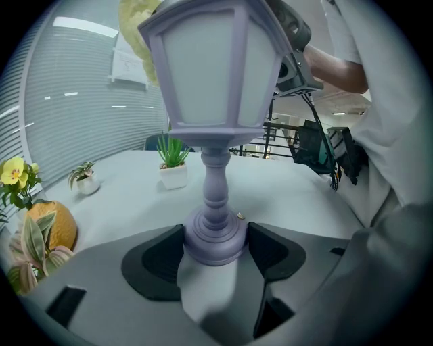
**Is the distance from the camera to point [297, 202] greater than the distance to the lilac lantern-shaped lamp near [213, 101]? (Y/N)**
Y

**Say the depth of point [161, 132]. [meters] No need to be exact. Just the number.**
0.89

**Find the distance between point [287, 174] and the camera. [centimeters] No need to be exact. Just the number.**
26

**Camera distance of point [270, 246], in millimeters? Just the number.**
55

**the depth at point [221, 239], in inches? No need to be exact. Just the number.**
3

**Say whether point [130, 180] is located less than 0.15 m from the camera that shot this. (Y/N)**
N

